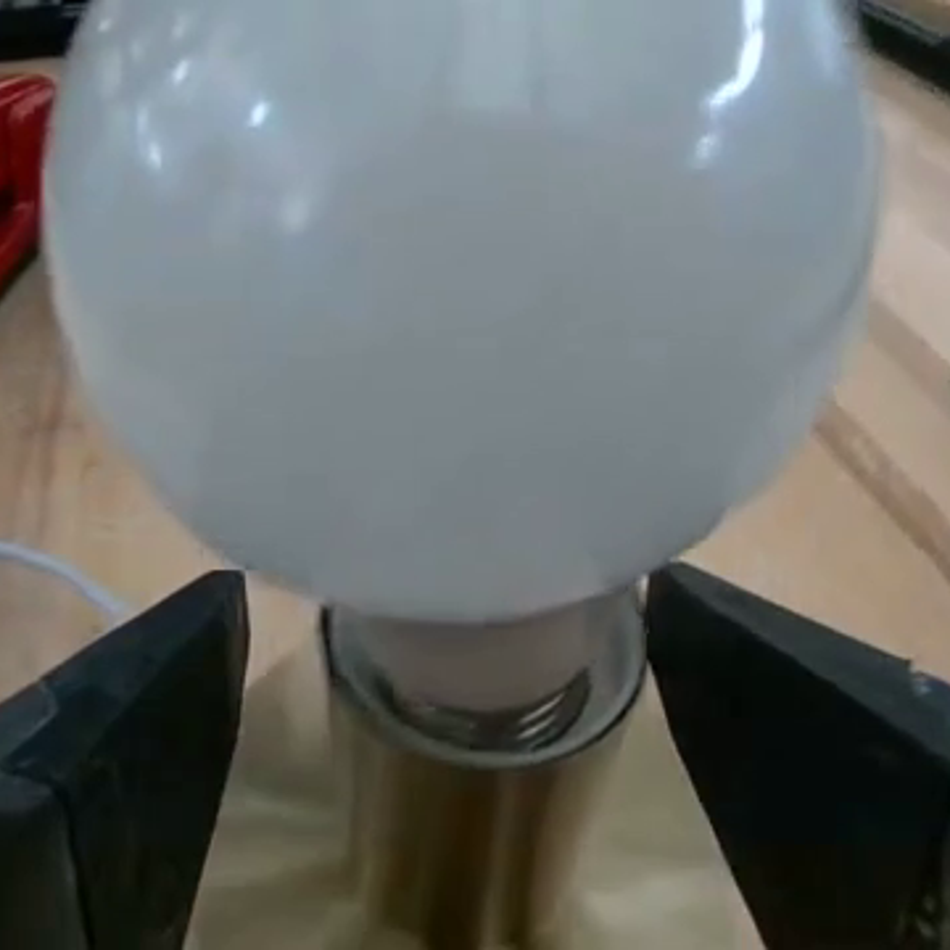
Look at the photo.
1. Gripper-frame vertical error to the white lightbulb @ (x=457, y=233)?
0.051 m up
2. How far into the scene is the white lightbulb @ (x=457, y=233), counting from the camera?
0.054 m
